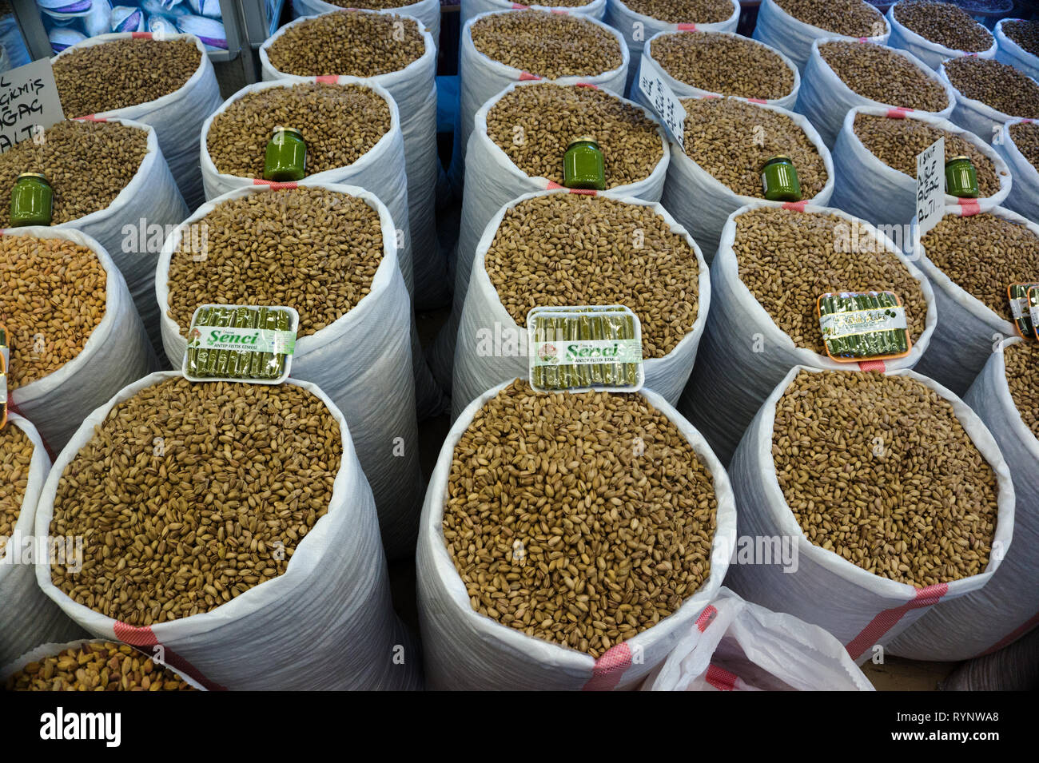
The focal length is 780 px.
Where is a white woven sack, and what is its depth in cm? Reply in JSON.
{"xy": [283, 604], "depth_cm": 107.0}
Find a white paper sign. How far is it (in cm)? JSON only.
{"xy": [930, 186], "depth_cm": 163.8}
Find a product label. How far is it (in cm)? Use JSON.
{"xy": [242, 339], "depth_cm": 125.2}
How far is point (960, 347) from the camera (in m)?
1.608
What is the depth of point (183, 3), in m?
2.158
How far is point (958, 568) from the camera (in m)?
1.225
